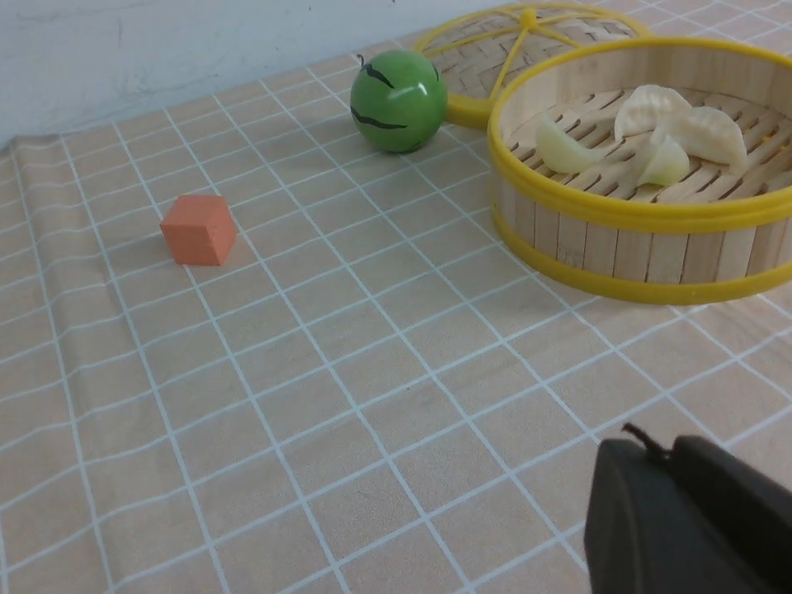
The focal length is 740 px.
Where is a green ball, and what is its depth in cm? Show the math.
Position in the image: (400, 87)
Edges: (393, 152), (403, 50)
Span in pixels = sqrt((403 - 393)^2 + (152 - 50)^2) = 102 px
Physical span: about 7.6 cm
Depth = focal length * physical span / span in pixels = 740 * 7.6 / 102 = 55.1 cm
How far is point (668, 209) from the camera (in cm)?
39.8
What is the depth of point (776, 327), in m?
0.413
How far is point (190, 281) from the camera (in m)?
0.517
